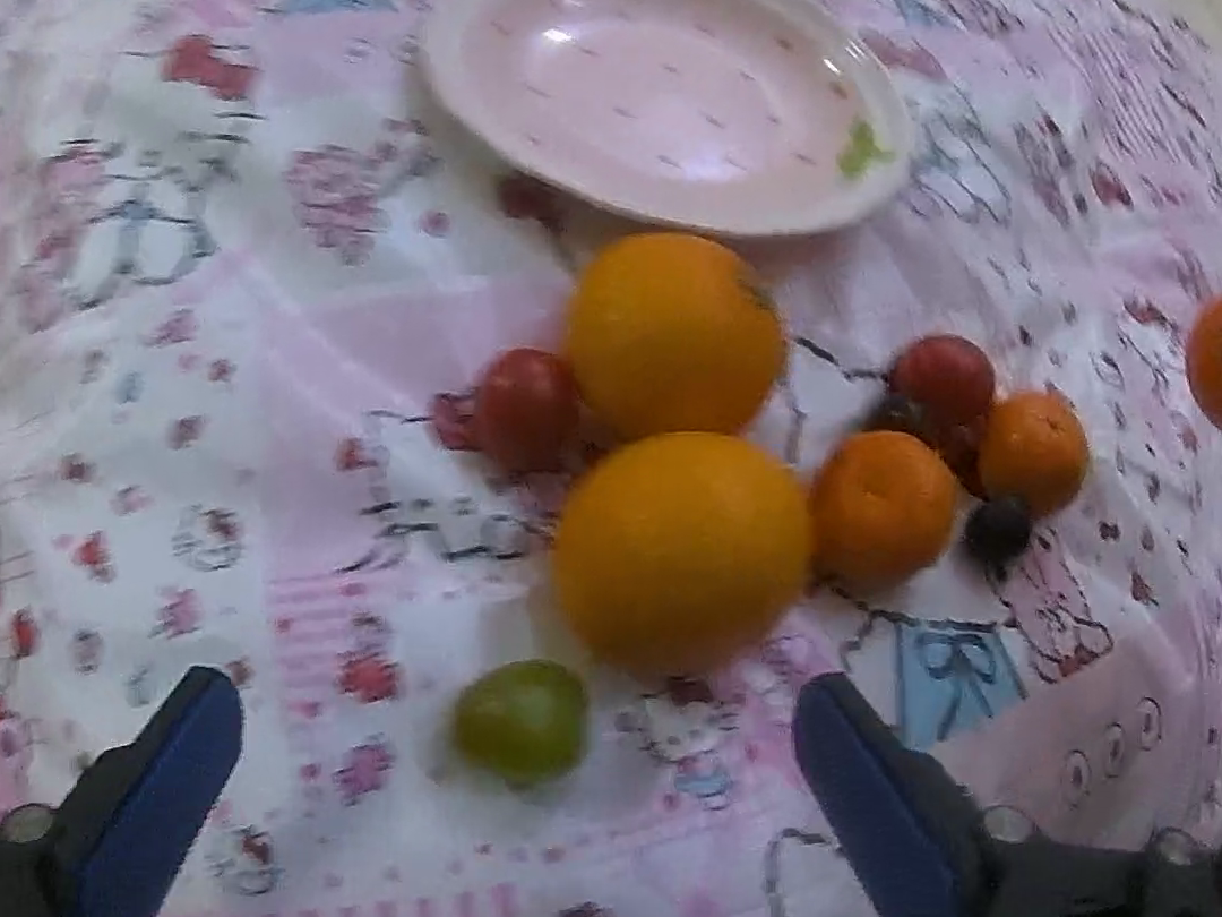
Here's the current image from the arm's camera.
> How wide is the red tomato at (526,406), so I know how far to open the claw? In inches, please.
1.1 inches
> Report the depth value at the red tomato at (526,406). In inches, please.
7.1 inches
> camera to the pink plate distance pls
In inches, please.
10.2 inches
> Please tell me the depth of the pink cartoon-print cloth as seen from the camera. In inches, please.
7.6 inches
